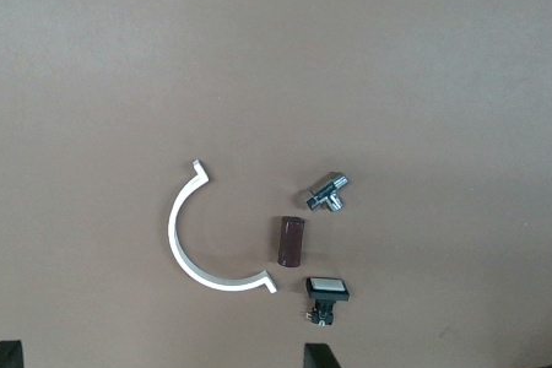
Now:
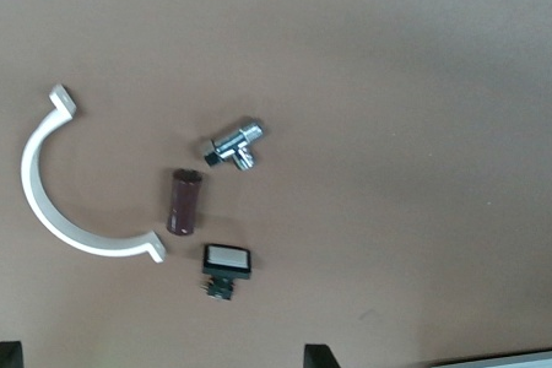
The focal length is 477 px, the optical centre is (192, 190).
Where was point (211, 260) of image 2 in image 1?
[316, 287]
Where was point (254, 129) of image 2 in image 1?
[341, 179]
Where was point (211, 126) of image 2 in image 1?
[308, 182]
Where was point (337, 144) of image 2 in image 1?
[402, 186]
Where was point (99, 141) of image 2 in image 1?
[224, 200]
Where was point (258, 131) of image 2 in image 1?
[344, 181]
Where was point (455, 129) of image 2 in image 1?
[487, 167]
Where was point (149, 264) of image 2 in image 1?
[263, 297]
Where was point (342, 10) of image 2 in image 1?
[392, 92]
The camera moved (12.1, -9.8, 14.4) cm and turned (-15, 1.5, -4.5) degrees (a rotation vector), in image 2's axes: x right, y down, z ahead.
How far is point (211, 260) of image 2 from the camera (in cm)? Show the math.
Match in image 1: (316, 287)
Lens distortion: small
Without the rotation = (316, 287) rotated by (15, -1.5, 4.5) degrees = (297, 169)
Shift in y = 169 − 260 = -91 px
Pixels from centre = 169 − 190 = -21 px
Depth = (focal length × move down − pixels from centre × move ahead) ÷ shift = (477 × (-9.8) − (-21) × 14.4) ÷ (-91) = (-4674.6 − (-302.4)) ÷ (-91) = -4372.2 ÷ (-91) = 48.0 cm
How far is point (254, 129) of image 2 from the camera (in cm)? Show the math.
Match in image 1: (341, 179)
Lens distortion: small
Without the rotation = (341, 179) rotated by (15, -1.5, 4.5) degrees = (338, 63)
Shift in x = 338 − 254 = 84 px
Pixels from centre = 338 − 192 = 146 px
Depth = (focal length × move right − pixels from centre × move ahead) ÷ shift = (477 × 12.1 − 146 × 14.4) ÷ 84 = (5771.7 − 2102.4) ÷ 84 = 3669.3 ÷ 84 = 43.7 cm
